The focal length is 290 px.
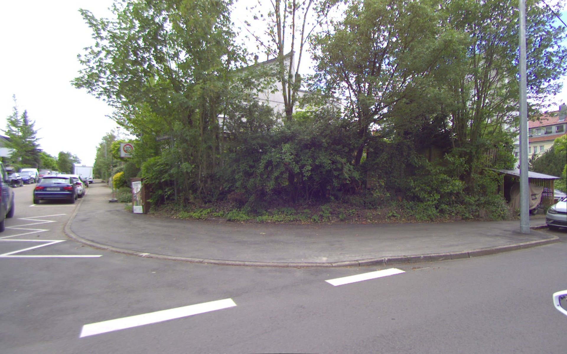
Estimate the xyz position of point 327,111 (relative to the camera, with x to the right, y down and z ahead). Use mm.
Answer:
(1226, -1909, 8500)

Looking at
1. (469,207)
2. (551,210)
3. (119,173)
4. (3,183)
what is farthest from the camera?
(119,173)

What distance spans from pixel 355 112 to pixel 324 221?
3.60m

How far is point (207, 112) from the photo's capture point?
34.3ft

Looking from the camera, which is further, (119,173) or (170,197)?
(119,173)

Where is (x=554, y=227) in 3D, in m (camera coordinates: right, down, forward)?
(9.49, 1.63, 10.26)

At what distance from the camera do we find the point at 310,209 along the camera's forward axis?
32.6ft

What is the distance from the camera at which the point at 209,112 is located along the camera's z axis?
11.1m

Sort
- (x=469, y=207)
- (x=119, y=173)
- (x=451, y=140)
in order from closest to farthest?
(x=469, y=207), (x=451, y=140), (x=119, y=173)

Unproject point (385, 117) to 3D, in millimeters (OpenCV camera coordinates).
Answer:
(3584, -2129, 10417)

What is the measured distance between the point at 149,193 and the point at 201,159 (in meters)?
2.65

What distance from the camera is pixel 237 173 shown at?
30.0 feet

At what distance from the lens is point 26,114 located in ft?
192

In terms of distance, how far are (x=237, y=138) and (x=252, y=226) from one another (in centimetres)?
293

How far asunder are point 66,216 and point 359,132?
1119 centimetres

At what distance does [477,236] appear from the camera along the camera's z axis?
7567 mm

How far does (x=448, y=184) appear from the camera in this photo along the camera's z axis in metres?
10.8

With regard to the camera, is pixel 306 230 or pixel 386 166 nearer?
pixel 306 230

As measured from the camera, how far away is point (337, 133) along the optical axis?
431 inches

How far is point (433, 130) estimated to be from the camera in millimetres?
11918

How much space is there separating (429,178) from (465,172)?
1.94 m

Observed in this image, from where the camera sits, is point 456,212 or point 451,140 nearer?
point 456,212

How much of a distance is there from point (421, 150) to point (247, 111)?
7664 mm
